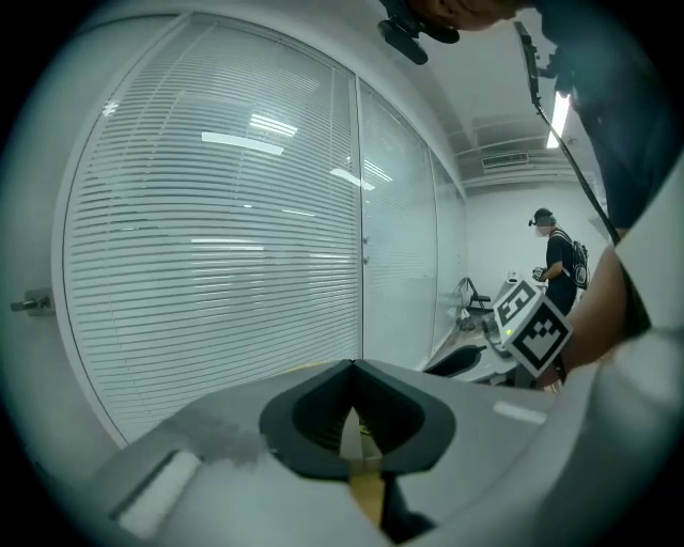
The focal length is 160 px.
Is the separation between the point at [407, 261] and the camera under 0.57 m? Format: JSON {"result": false}
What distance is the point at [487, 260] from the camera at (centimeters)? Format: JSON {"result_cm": 259.6}
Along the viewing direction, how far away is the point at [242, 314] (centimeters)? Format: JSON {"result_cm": 45.0}
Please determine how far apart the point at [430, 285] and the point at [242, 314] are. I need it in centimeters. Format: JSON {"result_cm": 146.3}
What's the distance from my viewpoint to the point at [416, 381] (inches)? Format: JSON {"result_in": 2.5}
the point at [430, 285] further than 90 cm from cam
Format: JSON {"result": true}
